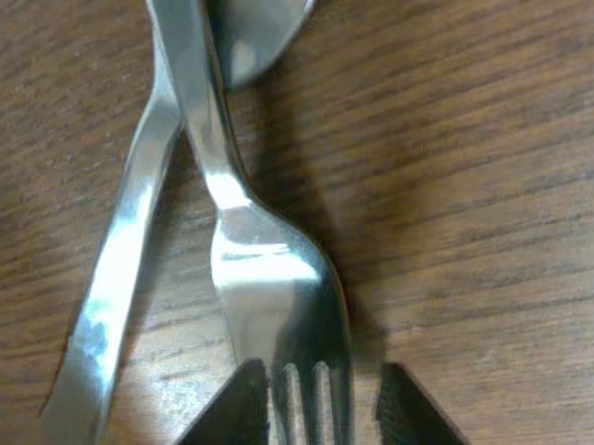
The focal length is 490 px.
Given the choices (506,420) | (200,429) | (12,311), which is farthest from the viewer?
(12,311)

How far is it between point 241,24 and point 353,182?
33 millimetres

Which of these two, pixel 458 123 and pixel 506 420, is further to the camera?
pixel 506 420

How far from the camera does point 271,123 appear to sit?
0.088 metres

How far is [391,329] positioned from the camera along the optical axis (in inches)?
3.84

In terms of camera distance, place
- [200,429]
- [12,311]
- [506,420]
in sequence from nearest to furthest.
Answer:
1. [200,429]
2. [506,420]
3. [12,311]

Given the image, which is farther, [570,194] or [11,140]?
[11,140]

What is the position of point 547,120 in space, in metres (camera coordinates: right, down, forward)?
(0.038, -0.016, 0.072)

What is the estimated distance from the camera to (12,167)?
0.113m

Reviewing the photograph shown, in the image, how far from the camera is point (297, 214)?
0.307 feet

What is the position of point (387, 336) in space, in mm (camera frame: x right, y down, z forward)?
(18, 23, 98)

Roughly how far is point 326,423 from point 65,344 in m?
0.073

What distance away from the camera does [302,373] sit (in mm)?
106

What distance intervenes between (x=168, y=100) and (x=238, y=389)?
53 millimetres

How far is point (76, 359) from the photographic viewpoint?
134 millimetres

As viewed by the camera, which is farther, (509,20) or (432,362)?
(432,362)

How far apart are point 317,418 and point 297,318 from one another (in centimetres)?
2.6

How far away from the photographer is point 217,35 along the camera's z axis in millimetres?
82

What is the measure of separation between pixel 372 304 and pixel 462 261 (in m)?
0.020

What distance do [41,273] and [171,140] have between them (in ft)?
0.188

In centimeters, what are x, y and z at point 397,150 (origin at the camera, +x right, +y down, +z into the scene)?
(1.7, -1.2, 8.2)

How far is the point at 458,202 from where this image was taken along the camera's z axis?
82mm

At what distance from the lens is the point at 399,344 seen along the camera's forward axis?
98mm
